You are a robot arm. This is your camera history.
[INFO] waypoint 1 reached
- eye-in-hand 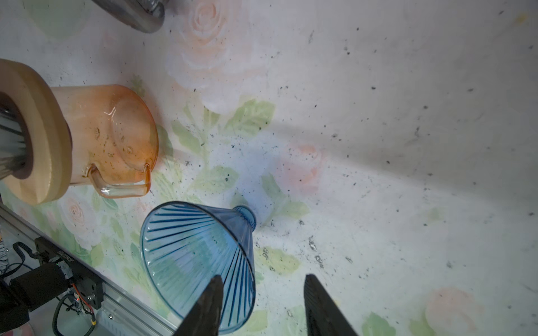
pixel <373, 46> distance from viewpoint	13.0 centimetres
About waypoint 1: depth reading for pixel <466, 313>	14.5 centimetres
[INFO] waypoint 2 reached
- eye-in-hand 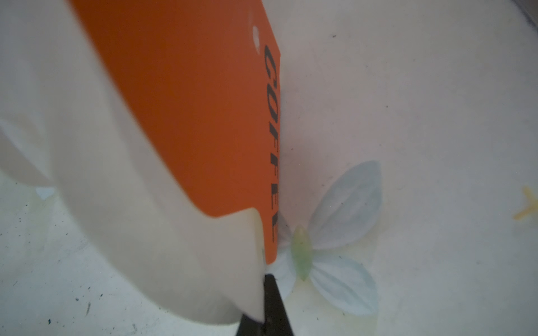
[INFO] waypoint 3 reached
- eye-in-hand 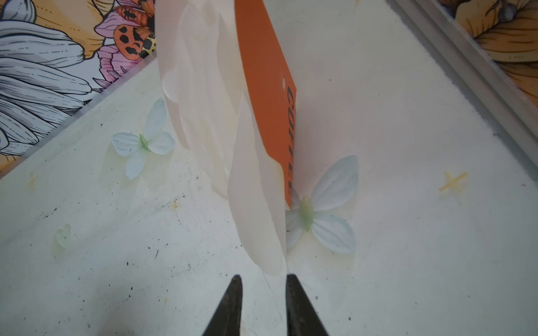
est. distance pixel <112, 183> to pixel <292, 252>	27.3 centimetres
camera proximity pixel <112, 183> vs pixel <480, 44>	Pixel <480, 44>
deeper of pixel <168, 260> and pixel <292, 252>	Pixel <168, 260>
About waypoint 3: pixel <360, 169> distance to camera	18.1 centimetres
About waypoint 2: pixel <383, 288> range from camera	11.2 centimetres
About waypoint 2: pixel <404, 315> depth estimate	10.9 centimetres
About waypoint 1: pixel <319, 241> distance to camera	17.6 centimetres
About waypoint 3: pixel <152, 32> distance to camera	30.0 centimetres
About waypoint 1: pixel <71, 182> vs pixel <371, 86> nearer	Pixel <371, 86>
